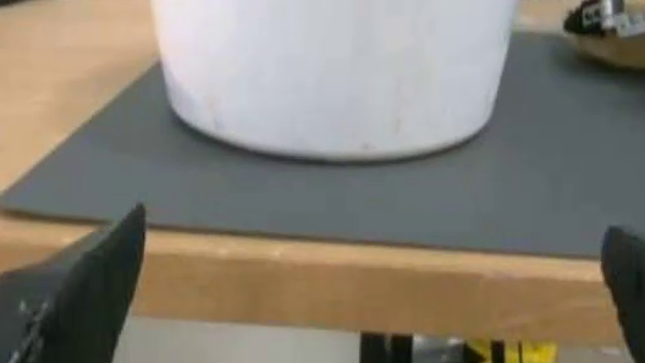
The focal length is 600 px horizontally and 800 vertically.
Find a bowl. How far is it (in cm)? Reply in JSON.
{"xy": [327, 10], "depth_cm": 26.6}
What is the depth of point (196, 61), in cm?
29.5
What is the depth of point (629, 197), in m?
0.290
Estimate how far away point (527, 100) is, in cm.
40.8
